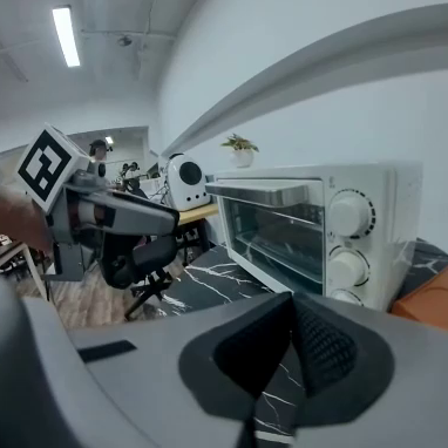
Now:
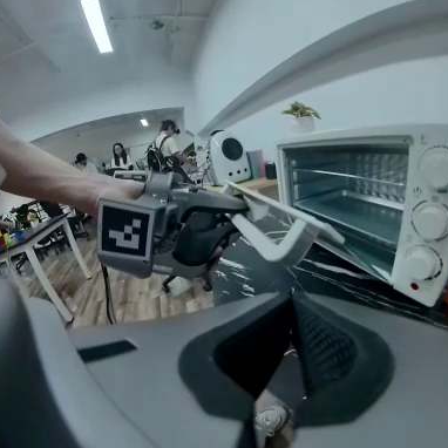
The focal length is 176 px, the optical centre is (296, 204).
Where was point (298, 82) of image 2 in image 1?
[255, 106]
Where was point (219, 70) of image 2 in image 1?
[183, 92]
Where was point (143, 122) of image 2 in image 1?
[108, 140]
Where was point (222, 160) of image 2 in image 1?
[179, 184]
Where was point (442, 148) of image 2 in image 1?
[351, 192]
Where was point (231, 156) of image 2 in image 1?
[189, 180]
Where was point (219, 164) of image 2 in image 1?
[177, 189]
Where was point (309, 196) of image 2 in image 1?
[249, 229]
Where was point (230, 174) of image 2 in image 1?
[188, 198]
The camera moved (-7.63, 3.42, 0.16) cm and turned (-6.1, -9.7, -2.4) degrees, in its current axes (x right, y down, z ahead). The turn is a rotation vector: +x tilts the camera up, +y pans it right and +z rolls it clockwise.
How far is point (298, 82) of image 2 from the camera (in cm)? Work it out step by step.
Match in image 1: (255, 106)
Lens distortion: too large to triangulate
Estimated depth ≈ 103.1 cm
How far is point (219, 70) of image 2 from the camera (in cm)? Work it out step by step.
Match in image 1: (183, 92)
Lens distortion: too large to triangulate
Estimated depth ≈ 163.7 cm
